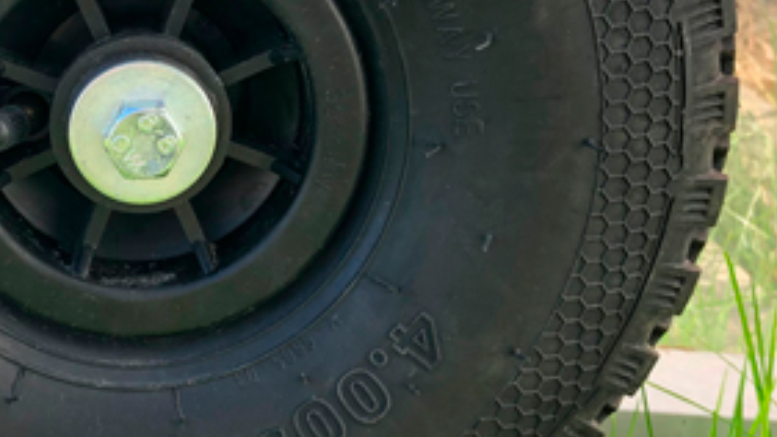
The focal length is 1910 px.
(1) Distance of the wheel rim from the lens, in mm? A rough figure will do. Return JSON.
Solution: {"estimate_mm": 425}
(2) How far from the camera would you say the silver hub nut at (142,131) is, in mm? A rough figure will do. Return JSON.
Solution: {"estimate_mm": 425}
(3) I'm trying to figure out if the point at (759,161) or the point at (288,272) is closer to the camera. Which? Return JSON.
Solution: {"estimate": "point at (288,272)"}
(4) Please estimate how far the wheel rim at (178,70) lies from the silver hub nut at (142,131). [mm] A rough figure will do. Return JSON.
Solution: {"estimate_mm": 16}
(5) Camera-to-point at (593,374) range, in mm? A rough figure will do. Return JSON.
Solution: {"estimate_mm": 437}
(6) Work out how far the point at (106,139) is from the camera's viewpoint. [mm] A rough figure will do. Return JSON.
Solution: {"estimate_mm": 427}
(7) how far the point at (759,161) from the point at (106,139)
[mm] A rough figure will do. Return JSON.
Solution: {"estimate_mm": 273}
